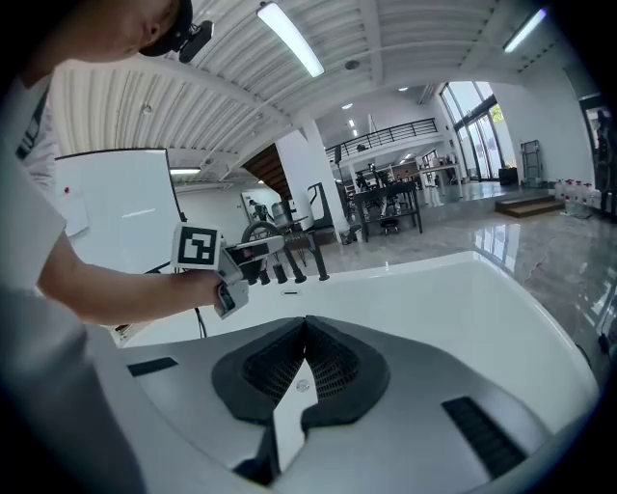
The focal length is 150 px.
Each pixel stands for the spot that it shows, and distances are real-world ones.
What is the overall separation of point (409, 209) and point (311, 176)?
8.892 ft

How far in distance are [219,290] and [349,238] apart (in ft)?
9.094

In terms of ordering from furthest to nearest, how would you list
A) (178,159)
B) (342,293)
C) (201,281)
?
(178,159), (342,293), (201,281)

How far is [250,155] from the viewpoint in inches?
132.55

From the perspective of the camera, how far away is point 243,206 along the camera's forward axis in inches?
195.49

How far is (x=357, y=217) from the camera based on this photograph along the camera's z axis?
293.2 centimetres

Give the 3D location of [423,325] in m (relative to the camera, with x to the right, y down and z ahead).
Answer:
(0.447, 0.305, 0.416)

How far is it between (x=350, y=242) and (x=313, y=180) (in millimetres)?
2225

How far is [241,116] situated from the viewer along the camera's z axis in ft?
6.823

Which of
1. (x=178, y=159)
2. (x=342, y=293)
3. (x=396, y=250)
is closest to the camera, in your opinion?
(x=342, y=293)

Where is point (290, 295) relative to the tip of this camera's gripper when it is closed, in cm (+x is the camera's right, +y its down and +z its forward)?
(-5.4, 17.5, 52.2)

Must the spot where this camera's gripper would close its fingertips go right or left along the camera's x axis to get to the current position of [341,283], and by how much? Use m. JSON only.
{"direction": "right", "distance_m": 0.146}

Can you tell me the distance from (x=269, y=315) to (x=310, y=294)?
27.2 centimetres

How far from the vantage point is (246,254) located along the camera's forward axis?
0.797 feet

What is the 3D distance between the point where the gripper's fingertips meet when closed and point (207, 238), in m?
0.169

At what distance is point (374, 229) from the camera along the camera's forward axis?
280.6cm

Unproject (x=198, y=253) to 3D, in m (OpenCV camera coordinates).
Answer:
(-0.151, 0.013, 0.181)

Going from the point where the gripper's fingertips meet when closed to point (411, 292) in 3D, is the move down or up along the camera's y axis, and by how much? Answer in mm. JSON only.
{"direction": "down", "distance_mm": 115}

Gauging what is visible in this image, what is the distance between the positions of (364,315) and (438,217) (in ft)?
9.642

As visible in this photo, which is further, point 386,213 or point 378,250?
point 386,213

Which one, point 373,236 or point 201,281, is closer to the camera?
point 201,281

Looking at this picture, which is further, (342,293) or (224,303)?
(342,293)

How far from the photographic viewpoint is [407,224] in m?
2.490

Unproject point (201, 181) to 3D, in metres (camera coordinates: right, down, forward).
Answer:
(-3.151, -1.925, 3.775)

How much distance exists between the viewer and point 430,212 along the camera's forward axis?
7.279 ft

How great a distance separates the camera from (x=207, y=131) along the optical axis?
207.9 cm

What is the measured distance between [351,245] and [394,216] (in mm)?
917
